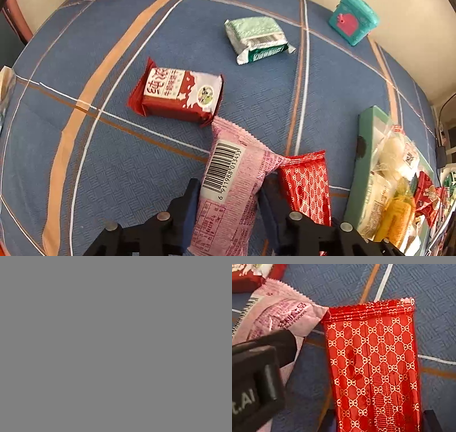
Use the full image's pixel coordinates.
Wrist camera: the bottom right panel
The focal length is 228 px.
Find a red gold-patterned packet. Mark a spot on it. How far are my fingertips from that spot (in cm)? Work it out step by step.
Where the fingertips would meet: pixel (379, 418), depth ~ 12.9 cm
Red gold-patterned packet: pixel (373, 361), depth ~ 11.9 cm
Ahead = object depth - fingertip depth = 11.9 - 12.9 = -1.0 cm
Right of the fingertips ~ -0.3 cm
Down from the fingertips ~ -3.3 cm
Distance = sqrt(ahead**2 + right**2 + down**2) = sqrt((-1.0)**2 + (-0.3)**2 + (-3.3)**2) = 3.5 cm
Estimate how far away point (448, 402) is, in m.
0.127
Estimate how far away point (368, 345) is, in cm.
12.2
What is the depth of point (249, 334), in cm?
11.9
